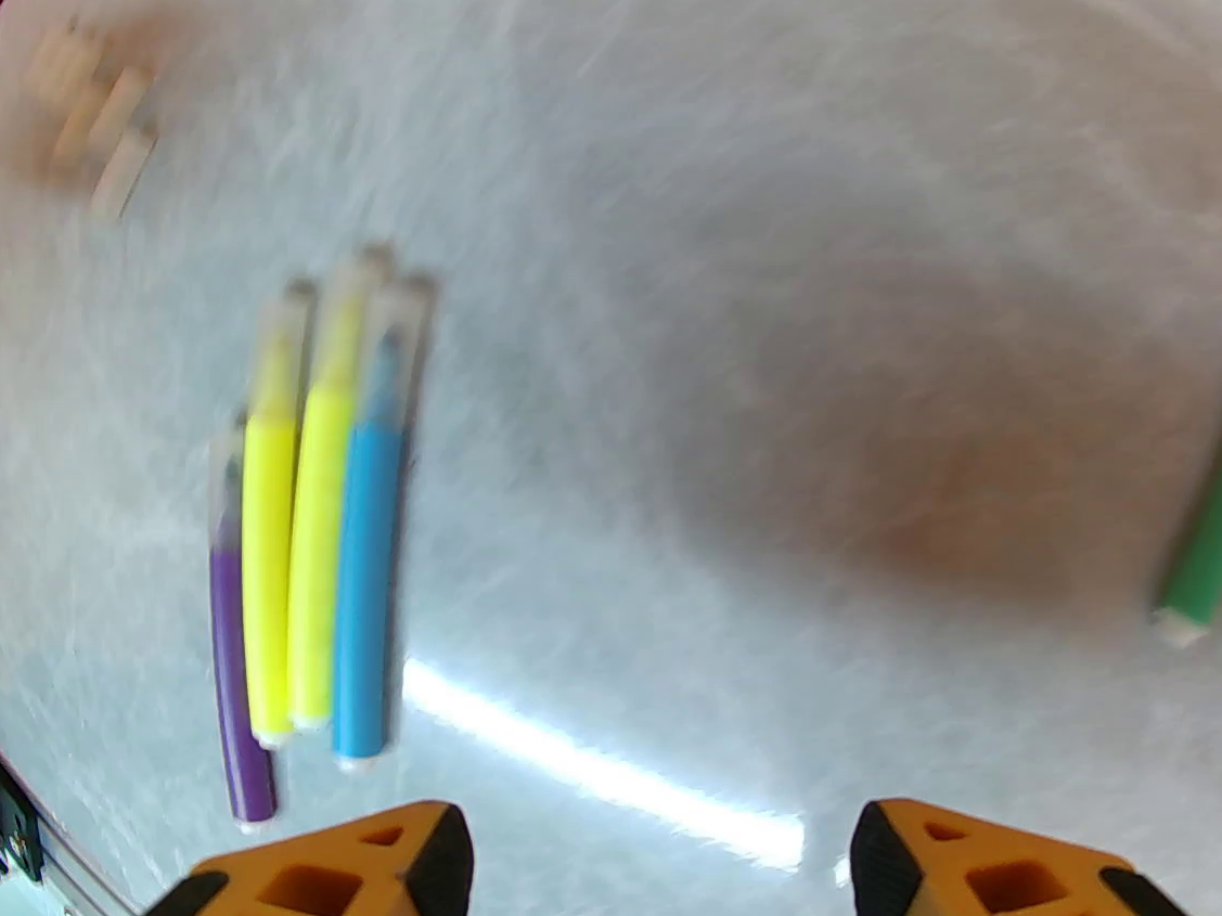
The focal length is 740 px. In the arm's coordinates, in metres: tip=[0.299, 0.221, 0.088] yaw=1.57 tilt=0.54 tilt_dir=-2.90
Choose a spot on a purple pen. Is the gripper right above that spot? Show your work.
Purple pen: pixel (248, 763)
Spot straight below the gripper: (706, 675)
Offset right in the picture: about -0.142 m
Offset up in the picture: about -0.041 m
Picture right, in the arm's axes = (cos(yaw), sin(yaw)) = (cos(1.57), sin(1.57)) = (0.001, 1.000)
Picture up, in the arm's axes = (-sin(yaw), cos(yaw)) = (-1.000, 0.001)
Move = offset right * picture right + offset up * picture up = -0.142 * (0.001, 1.000) + (-0.041) * (-1.000, 0.001) = (0.041, -0.142) m
Target = tip + move = (0.299, 0.221) + (0.041, -0.142) = (0.340, 0.079) m
Distance to move = sqrt(0.041^2 + (-0.142)^2) = 0.148 m
Lined up (within 0.02 m)? 0.148 >= 0.02, so no
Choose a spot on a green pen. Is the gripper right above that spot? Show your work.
Green pen: pixel (1212, 571)
Spot straight below the gripper: (706, 675)
Offset right in the picture: about 0.131 m
Offset up in the picture: about 0.022 m
Picture right, in the arm's axes = (cos(yaw), sin(yaw)) = (cos(1.57), sin(1.57)) = (0.001, 1.000)
Picture up, in the arm's axes = (-sin(yaw), cos(yaw)) = (-1.000, 0.001)
Move = offset right * picture right + offset up * picture up = 0.131 * (0.001, 1.000) + 0.022 * (-1.000, 0.001) = (-0.022, 0.131) m
Target = tip + move = (0.299, 0.221) + (-0.022, 0.131) = (0.277, 0.352) m
Distance to move = sqrt((-0.022)^2 + 0.131^2) = 0.133 m
Lined up (within 0.02 m)? 0.133 >= 0.02, so no
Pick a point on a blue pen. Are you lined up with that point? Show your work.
Blue pen: pixel (393, 329)
Spot straight below the gripper: (706, 675)
Offset right in the picture: about -0.084 m
Offset up in the picture: about 0.090 m
Picture right, in the arm's axes = (cos(yaw), sin(yaw)) = (cos(1.57), sin(1.57)) = (0.001, 1.000)
Picture up, in the arm's axes = (-sin(yaw), cos(yaw)) = (-1.000, 0.001)
Move = offset right * picture right + offset up * picture up = -0.084 * (0.001, 1.000) + 0.090 * (-1.000, 0.001) = (-0.090, -0.084) m
Target = tip + move = (0.299, 0.221) + (-0.090, -0.084) = (0.209, 0.137) m
Distance to move = sqrt((-0.090)^2 + (-0.084)^2) = 0.123 m
Lined up (within 0.02 m)? 0.123 >= 0.02, so no
